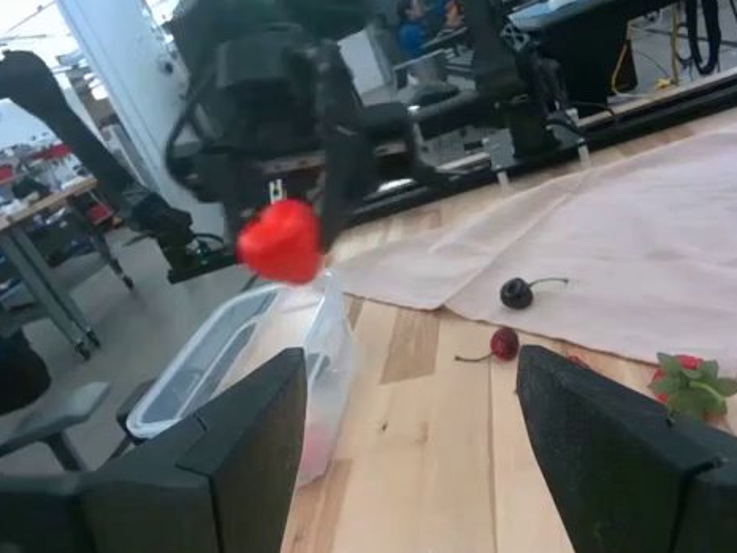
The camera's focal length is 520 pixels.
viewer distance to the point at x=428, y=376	0.40 meters
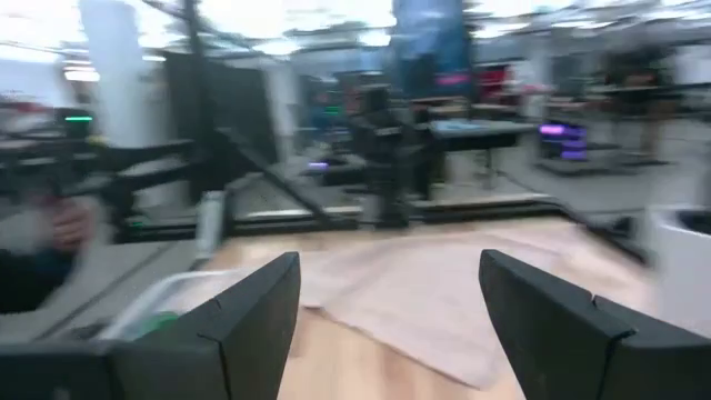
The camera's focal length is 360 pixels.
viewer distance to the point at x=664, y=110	4.30 meters
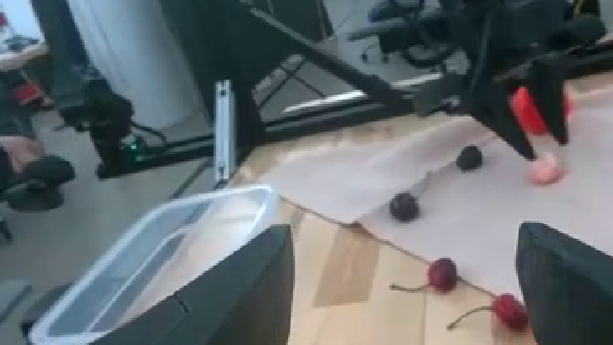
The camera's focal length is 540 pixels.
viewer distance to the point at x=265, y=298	0.08 meters
